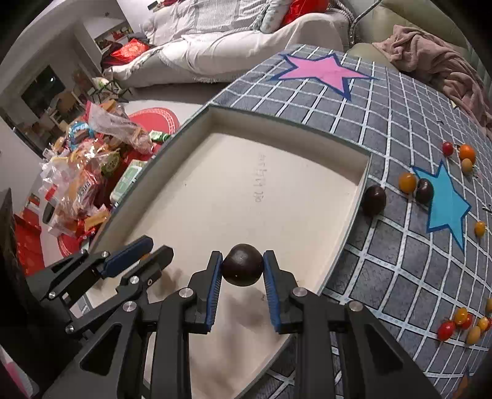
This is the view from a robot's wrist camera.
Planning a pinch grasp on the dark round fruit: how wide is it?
2.5 centimetres
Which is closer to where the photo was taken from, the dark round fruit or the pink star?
The dark round fruit
